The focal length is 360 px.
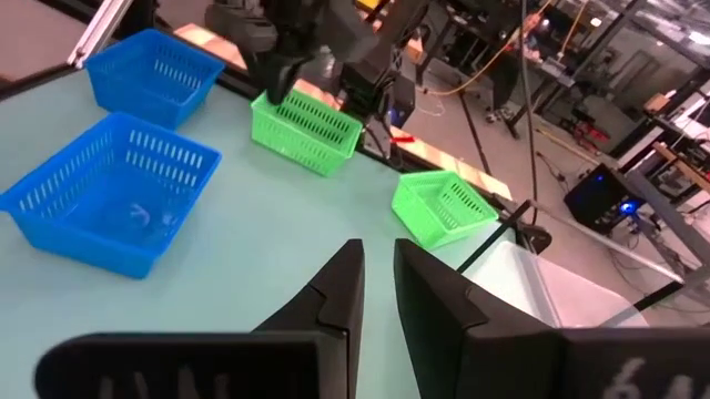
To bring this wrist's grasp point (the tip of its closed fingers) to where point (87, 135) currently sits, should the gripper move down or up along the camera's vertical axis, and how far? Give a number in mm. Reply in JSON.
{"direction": "up", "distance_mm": 75}

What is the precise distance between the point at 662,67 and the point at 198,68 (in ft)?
15.921

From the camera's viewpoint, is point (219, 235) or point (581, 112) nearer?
point (219, 235)

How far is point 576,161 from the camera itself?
174.49 inches

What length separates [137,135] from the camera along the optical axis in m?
0.369

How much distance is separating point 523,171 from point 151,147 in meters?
3.541

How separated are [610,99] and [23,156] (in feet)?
16.445

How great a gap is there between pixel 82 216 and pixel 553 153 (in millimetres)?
4844

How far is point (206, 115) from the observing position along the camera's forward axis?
1.668 ft

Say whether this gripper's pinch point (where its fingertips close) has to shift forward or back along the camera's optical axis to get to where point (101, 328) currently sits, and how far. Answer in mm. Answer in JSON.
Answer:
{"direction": "forward", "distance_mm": 155}

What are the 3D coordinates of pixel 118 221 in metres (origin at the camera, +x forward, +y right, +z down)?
(0.333, -0.218, 0.021)

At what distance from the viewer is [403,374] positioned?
35.1cm

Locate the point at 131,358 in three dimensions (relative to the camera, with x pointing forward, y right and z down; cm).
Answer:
(3.4, -2.1, 1.5)

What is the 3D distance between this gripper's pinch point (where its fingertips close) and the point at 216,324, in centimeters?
24.9

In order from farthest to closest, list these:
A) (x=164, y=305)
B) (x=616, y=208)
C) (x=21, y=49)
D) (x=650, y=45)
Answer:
(x=650, y=45) → (x=616, y=208) → (x=21, y=49) → (x=164, y=305)

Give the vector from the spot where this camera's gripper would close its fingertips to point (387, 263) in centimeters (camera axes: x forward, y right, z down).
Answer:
(34.7, 3.4, 6.3)

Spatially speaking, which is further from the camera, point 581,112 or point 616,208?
point 581,112

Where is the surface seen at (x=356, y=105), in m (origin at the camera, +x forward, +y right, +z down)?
(0.587, 0.006, -0.151)

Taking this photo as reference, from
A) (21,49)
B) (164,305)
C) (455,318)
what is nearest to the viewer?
(455,318)

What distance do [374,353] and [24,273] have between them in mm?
297

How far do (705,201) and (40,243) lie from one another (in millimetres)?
4454

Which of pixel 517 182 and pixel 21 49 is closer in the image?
pixel 21 49

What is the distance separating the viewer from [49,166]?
0.932ft

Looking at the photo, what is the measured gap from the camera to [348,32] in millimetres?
315

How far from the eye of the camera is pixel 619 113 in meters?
4.038

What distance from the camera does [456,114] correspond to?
3702 millimetres

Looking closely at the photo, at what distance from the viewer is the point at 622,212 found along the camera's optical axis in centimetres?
311.8
